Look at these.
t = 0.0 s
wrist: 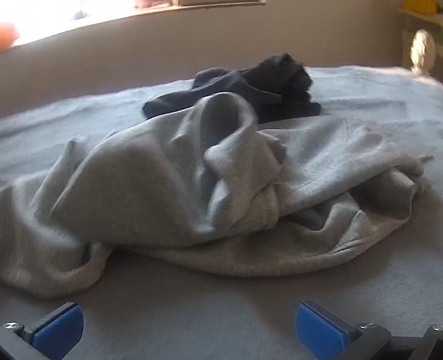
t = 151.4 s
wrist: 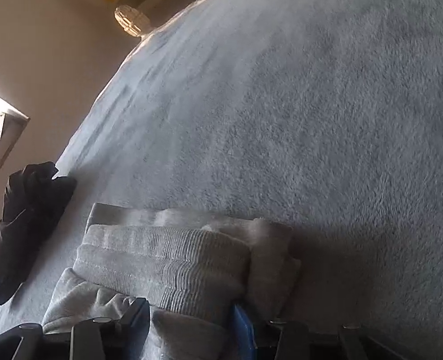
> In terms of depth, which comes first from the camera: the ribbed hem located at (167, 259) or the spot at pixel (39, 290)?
The ribbed hem located at (167, 259)
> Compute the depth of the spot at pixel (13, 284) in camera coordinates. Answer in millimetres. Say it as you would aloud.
Four hundred ninety-nine millimetres
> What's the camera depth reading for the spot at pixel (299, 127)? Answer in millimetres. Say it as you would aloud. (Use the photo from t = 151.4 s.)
Two hundred forty millimetres
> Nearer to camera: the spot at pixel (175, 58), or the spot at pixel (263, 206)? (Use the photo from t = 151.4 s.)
The spot at pixel (263, 206)
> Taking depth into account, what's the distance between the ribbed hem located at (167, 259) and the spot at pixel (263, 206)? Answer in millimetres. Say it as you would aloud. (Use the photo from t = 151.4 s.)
Eighty-five millimetres
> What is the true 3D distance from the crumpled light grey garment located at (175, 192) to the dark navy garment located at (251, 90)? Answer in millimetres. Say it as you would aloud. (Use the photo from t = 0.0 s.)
Two hundred thirty-two millimetres
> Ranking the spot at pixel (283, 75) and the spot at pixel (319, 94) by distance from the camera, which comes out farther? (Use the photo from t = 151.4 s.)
The spot at pixel (283, 75)
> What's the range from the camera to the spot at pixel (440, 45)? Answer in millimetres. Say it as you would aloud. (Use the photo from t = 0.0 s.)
One thousand one hundred fifty-three millimetres
